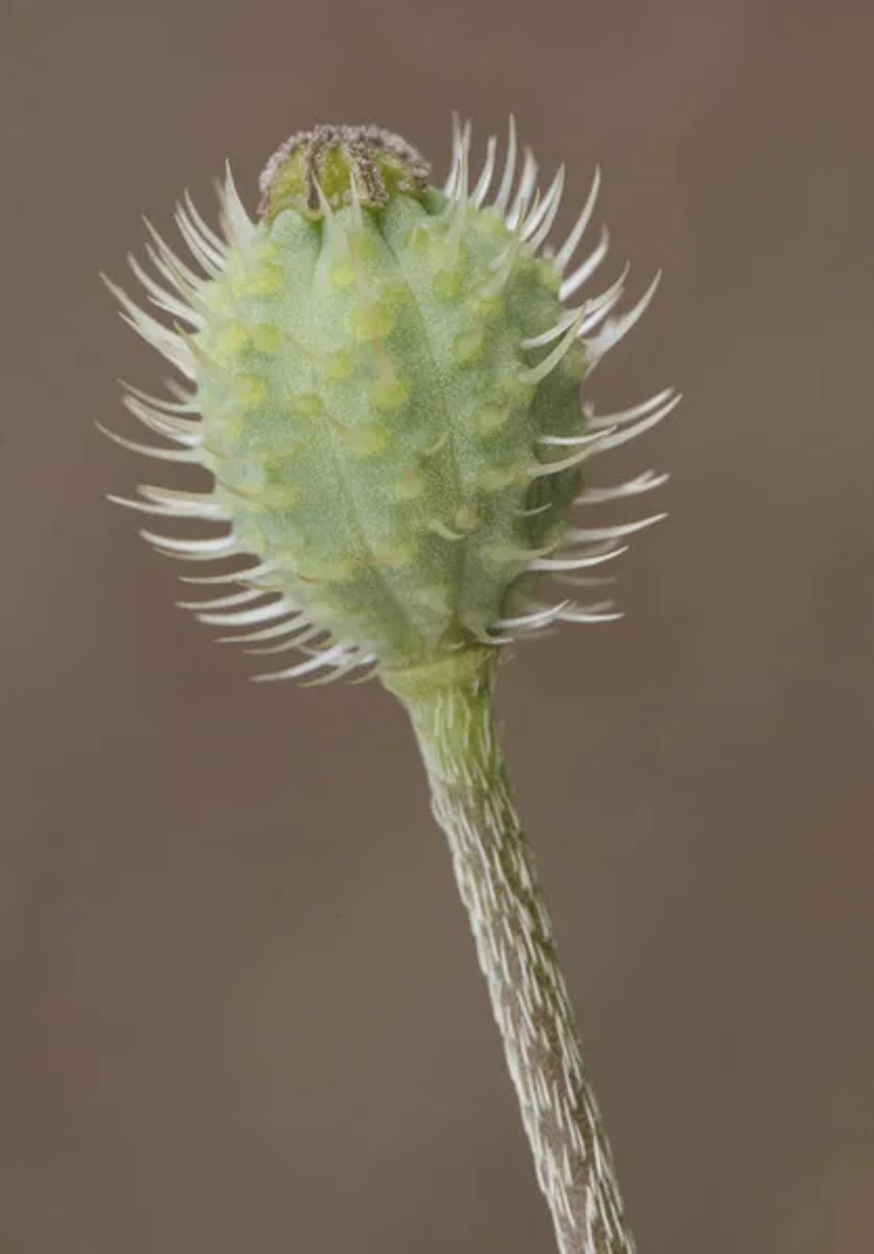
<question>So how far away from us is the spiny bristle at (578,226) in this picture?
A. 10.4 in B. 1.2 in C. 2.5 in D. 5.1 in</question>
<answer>C.</answer>
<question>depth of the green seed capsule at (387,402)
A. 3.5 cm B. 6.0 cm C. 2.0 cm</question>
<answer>B.</answer>
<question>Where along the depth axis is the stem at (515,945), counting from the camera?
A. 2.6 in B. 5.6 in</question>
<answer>A.</answer>
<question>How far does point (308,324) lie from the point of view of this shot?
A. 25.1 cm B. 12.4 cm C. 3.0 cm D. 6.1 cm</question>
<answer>D.</answer>
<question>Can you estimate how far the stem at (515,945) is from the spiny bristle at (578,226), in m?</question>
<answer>0.018 m.</answer>
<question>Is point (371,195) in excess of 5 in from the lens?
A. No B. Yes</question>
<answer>A.</answer>
